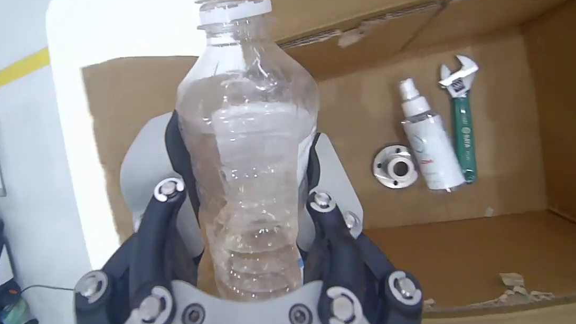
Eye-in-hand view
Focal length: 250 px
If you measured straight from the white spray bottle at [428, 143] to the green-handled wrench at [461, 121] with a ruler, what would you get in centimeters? 5.3
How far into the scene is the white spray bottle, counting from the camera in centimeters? 28.5
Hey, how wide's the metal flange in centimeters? 4.8
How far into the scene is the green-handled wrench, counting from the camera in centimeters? 29.0
